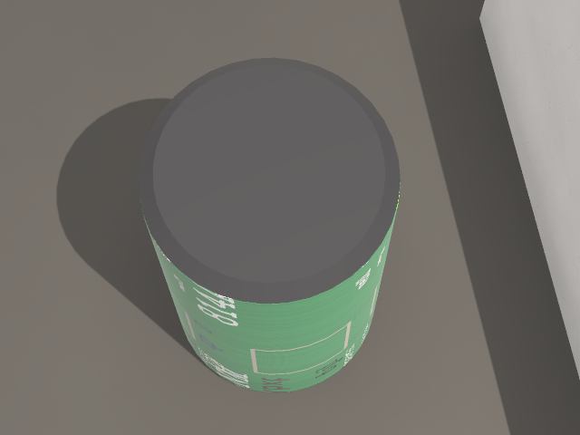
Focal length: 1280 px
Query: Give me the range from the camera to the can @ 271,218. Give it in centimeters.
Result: 31.5
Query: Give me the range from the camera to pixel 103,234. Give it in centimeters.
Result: 44.3
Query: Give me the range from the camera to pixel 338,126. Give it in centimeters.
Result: 32.3
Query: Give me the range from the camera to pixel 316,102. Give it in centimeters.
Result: 32.5
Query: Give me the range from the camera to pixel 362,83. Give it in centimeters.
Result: 46.0
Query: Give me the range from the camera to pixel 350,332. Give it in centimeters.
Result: 37.9
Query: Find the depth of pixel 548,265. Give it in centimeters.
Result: 43.7
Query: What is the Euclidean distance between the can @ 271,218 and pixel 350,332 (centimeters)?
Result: 7.5
